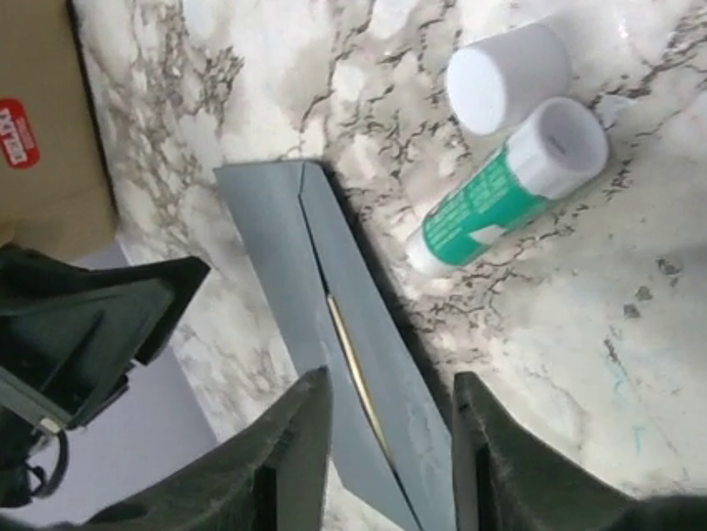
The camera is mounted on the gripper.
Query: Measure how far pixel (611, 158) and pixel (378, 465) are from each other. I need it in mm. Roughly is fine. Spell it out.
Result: two hundred fifty-eight millimetres
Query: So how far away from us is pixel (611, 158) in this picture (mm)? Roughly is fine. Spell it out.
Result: one hundred forty-four millimetres
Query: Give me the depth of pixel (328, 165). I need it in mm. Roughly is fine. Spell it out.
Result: two hundred sixty-three millimetres
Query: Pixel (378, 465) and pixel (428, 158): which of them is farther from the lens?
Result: pixel (378, 465)
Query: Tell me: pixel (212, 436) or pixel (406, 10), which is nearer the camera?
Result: pixel (406, 10)
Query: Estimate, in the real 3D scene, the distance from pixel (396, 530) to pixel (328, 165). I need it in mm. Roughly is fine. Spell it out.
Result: two hundred thirty-seven millimetres
